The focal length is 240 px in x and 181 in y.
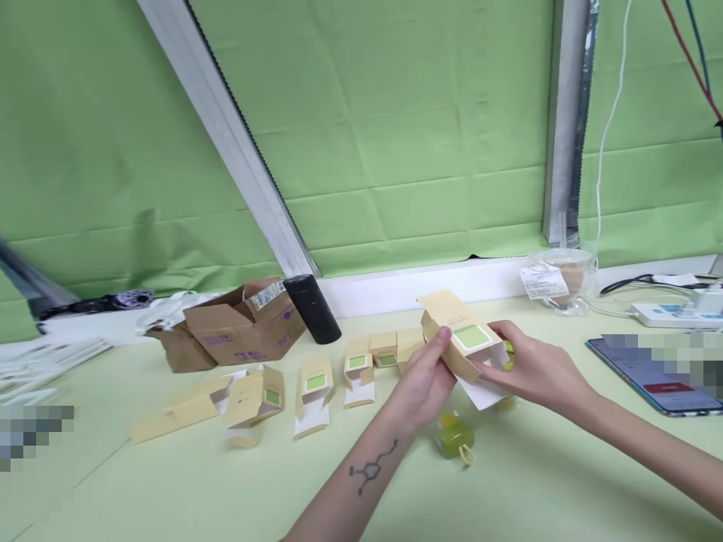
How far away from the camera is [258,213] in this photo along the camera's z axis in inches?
27.15

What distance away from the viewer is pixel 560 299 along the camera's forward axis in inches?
18.84

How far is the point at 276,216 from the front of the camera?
68.5 centimetres

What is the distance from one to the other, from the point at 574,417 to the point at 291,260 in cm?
71.7

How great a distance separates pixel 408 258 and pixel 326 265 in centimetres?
26.1

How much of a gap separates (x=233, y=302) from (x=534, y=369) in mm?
703

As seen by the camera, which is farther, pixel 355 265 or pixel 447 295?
pixel 355 265

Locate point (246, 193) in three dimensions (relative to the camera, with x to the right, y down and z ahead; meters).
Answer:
(-0.270, -0.252, 0.668)

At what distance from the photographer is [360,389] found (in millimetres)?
440

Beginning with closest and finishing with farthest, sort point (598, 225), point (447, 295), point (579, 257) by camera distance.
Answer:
point (447, 295)
point (579, 257)
point (598, 225)

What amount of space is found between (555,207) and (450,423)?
2.183ft

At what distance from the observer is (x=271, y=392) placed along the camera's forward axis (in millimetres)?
475

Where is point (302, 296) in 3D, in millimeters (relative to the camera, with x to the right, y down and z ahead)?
(-121, 75, 568)

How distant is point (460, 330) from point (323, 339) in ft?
1.463

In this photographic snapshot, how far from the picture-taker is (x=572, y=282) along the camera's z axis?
466 millimetres

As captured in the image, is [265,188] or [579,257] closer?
[579,257]

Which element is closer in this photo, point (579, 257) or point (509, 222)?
point (579, 257)

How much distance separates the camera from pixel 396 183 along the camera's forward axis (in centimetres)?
60.6

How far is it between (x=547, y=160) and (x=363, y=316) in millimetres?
724

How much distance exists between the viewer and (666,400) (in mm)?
244

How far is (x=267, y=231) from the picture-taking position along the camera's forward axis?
713 mm

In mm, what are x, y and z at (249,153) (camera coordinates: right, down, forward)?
(-247, -359, 623)

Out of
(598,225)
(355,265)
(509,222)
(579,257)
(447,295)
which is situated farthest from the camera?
(355,265)
